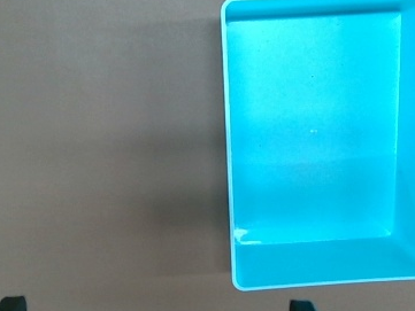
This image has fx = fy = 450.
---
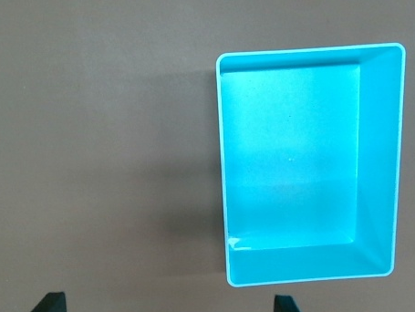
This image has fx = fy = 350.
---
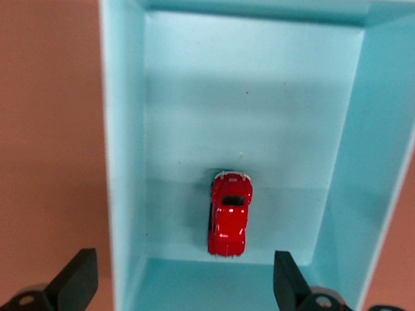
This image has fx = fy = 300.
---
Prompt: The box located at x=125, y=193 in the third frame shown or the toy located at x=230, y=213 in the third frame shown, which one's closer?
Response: The box.

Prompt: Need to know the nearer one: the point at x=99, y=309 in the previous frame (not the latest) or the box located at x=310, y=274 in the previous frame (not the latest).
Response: The box located at x=310, y=274 in the previous frame (not the latest).

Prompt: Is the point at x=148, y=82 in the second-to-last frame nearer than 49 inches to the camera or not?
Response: Yes.

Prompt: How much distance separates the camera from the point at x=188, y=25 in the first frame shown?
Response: ~21.2 inches.

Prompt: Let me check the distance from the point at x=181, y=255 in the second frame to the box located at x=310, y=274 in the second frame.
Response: ~8.3 inches.

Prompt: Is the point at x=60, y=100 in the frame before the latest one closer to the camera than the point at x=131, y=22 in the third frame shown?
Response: No.

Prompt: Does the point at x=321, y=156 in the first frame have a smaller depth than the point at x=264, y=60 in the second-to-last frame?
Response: No.

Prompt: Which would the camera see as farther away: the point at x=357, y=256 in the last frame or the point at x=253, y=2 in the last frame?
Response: The point at x=357, y=256 in the last frame.

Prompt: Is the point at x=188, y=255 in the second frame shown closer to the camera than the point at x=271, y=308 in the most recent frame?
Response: No.

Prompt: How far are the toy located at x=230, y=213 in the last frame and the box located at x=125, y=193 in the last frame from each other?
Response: ~4.4 inches.

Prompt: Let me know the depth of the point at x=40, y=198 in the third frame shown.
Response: ~14.1 inches.

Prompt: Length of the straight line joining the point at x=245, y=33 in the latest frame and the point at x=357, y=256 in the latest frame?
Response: ~9.8 inches.

